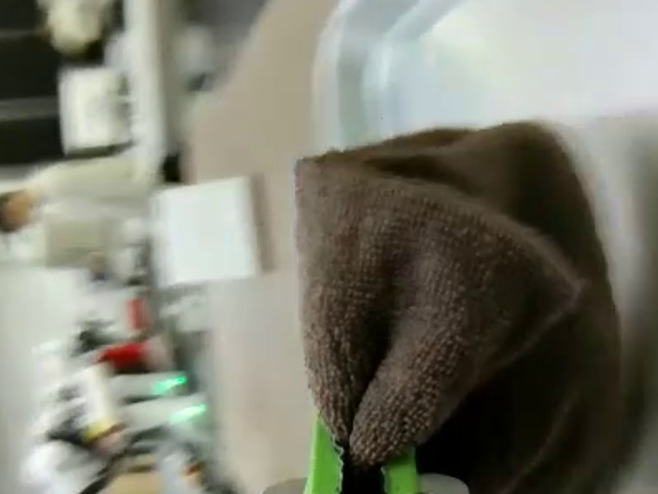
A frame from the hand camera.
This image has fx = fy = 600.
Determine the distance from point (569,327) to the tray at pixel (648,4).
10.3 centimeters

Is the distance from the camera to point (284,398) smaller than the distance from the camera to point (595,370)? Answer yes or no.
no

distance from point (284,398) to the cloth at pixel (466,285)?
51.0 centimeters

